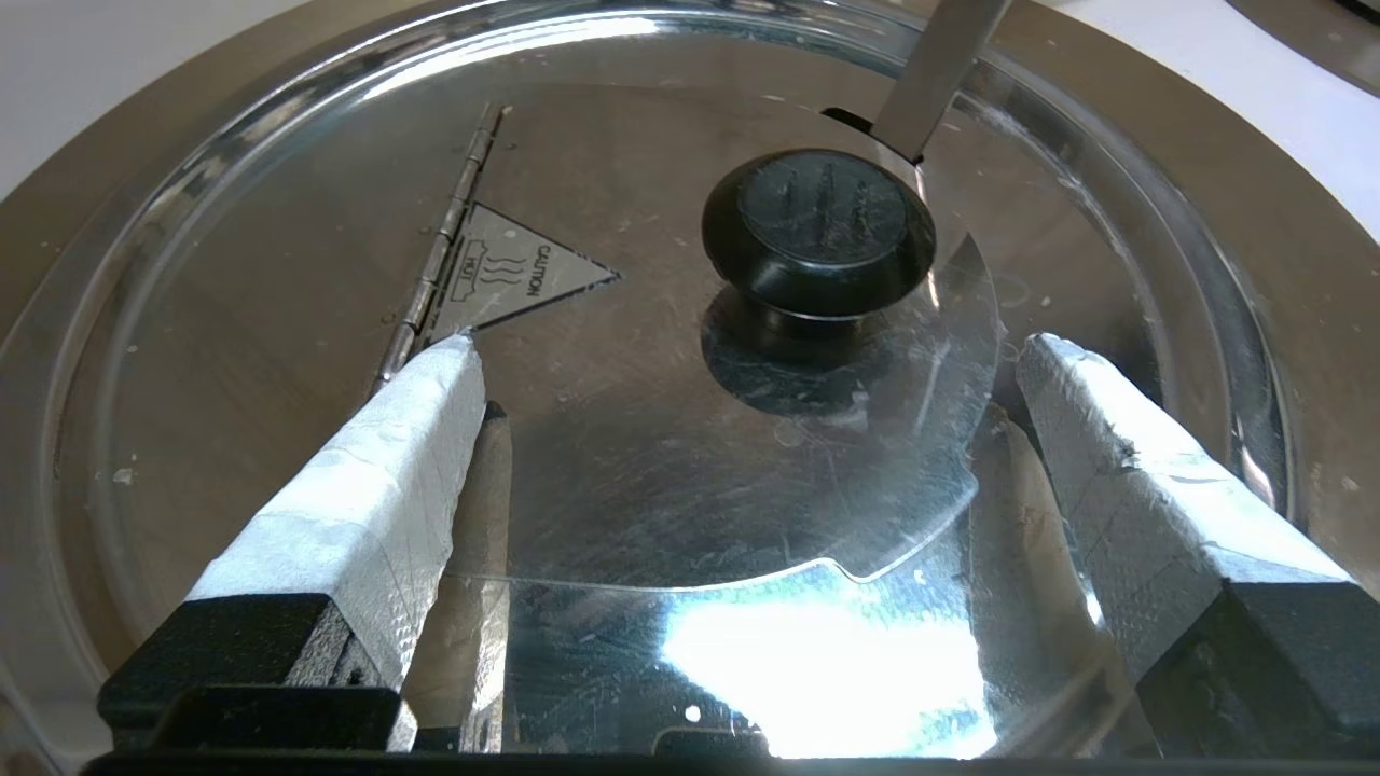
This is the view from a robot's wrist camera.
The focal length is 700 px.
Q1. Reading this image like a line of English text, which would you reach first, the knob or the caution triangle?
A1. the caution triangle

Q2. To bring the knob horizontally closer to the caution triangle, is moving it rightward in the image the wrong way?
A2. yes

Q3. Sweeping your gaze down the frame from its upper edge, which would you notice first, the lid or the knob?
A3. the knob

